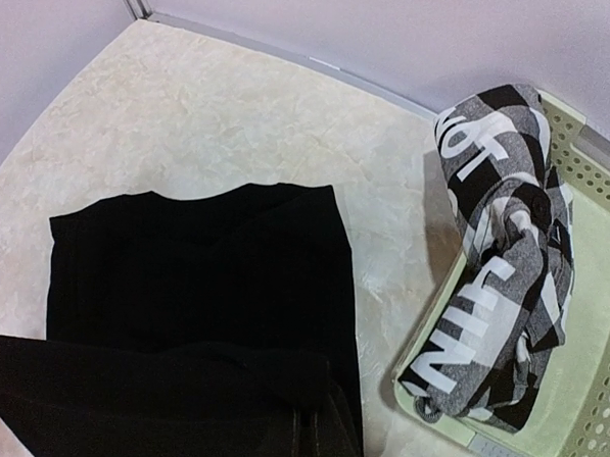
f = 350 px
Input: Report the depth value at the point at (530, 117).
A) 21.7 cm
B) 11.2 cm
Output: A
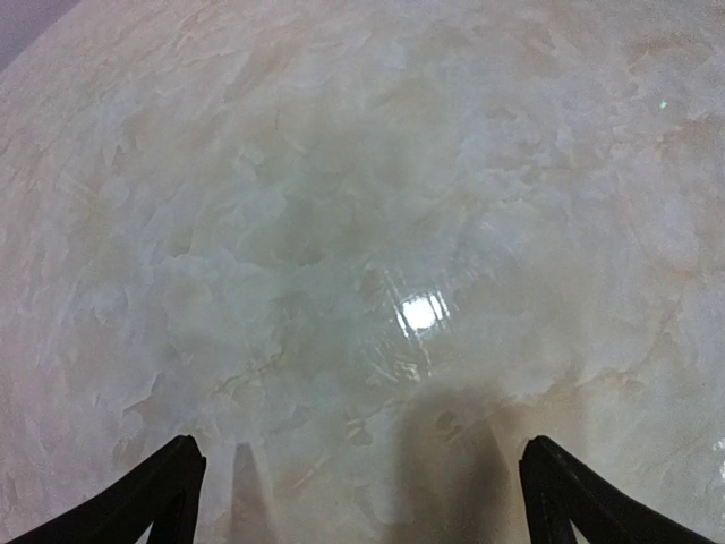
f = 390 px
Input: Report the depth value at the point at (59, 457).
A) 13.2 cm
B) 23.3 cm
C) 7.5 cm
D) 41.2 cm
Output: A
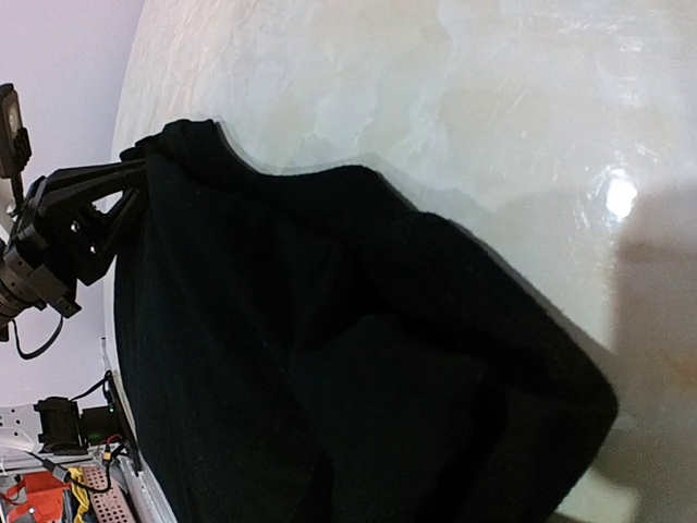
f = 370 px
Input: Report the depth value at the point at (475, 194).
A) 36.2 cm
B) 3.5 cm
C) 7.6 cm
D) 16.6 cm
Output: C
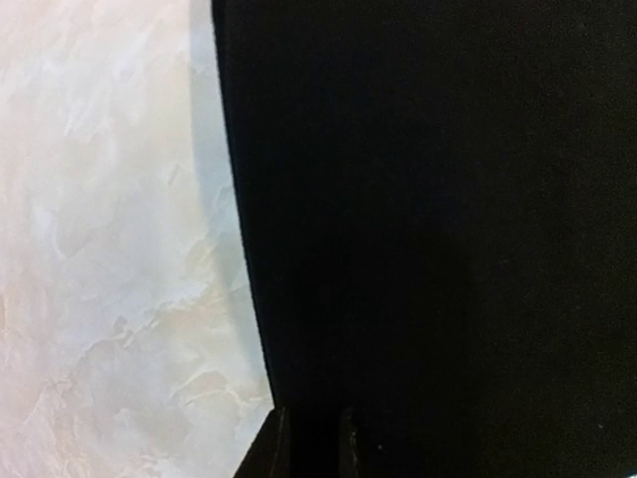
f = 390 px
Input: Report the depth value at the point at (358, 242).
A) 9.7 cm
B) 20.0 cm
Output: A
